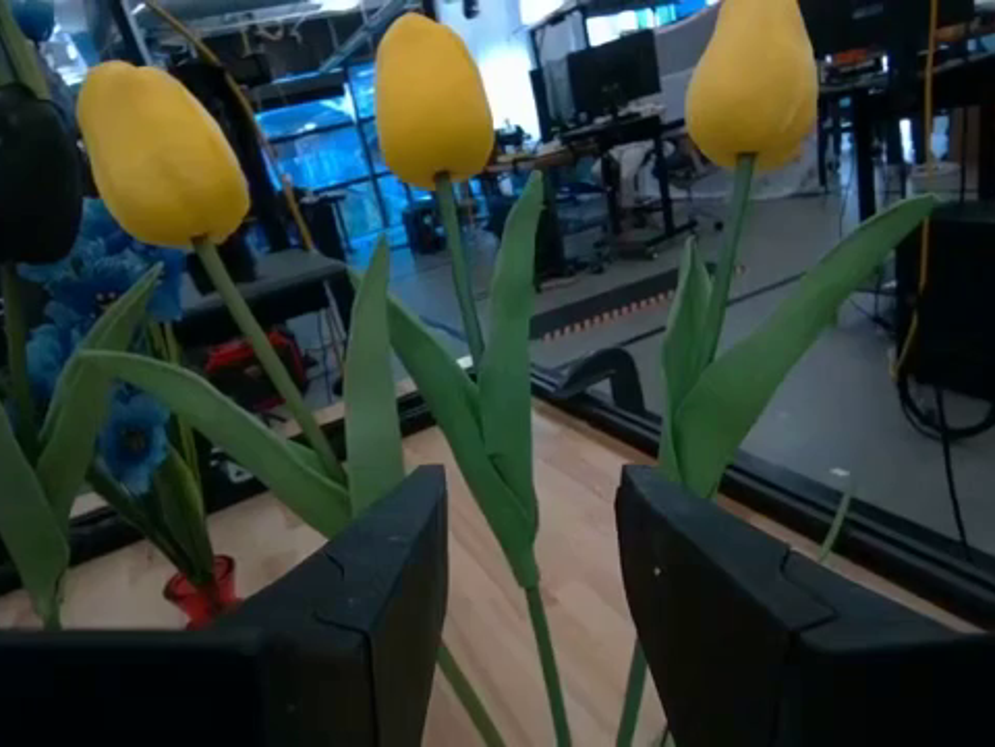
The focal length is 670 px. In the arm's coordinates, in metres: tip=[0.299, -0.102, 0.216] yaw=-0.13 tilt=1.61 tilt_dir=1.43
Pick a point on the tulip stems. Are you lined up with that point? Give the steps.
Tulip stems: pixel (519, 561)
Spot straight below the gripper: below the image
Error right in the image ≈ -0.011 m
Error up in the image ≈ 0.063 m
Image right, in the arm's axes = (cos(yaw), sin(yaw)) = (cos(-0.13), sin(-0.13)) = (0.992, -0.130)
Image up, in the arm's axes = (-sin(yaw), cos(yaw)) = (0.130, 0.992)
Move = error right · image right + error up · image up = -0.011 · (0.992, -0.130) + 0.063 · (0.130, 0.992) = (-0.003, 0.064) m
Target = tip + move = (0.299, -0.102) + (-0.003, 0.064) = (0.296, -0.038) m
Length of the move = √((-0.003)² + 0.064²) = 0.064 m
Lined up (within 0.02 m)? 0.064 ≥ 0.02, so no
